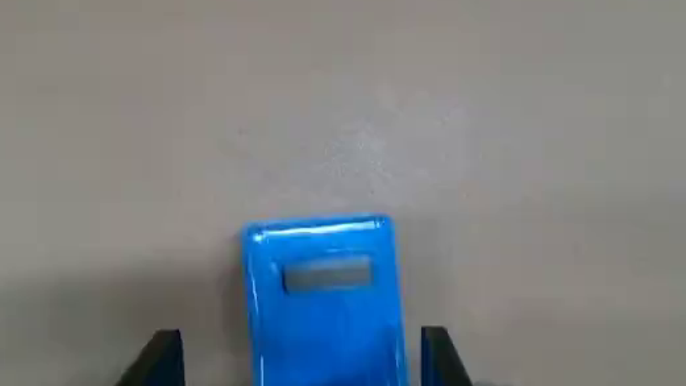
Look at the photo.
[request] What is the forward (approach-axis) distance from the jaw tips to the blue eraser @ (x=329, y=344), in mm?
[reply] 6 millimeters
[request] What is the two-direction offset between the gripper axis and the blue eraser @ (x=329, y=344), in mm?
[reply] right: 7 millimeters / down: 4 millimeters
